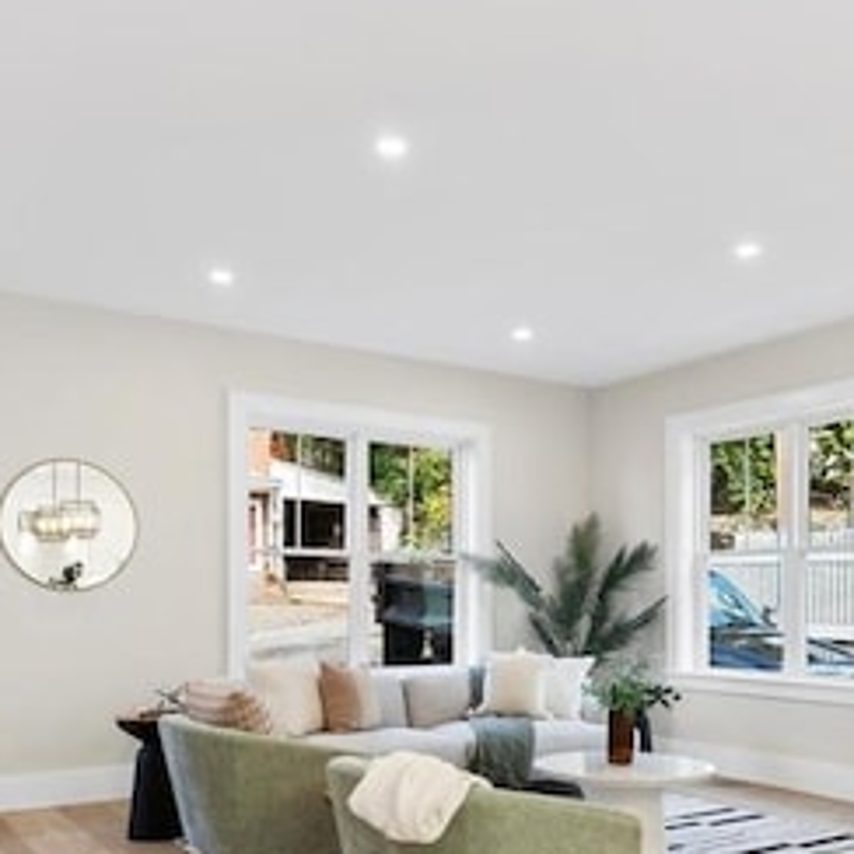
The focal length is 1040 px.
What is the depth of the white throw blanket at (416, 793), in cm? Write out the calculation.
Endpoints: (365, 766), (455, 817)
True span ≈ 25.1 cm
Span in pixels = √((455 − 365)² + (817 − 766)²) = 103 px
Distance = focal length × true span ÷ span in pixels = 1040 × 25.1 ÷ 103 = 253.4 cm
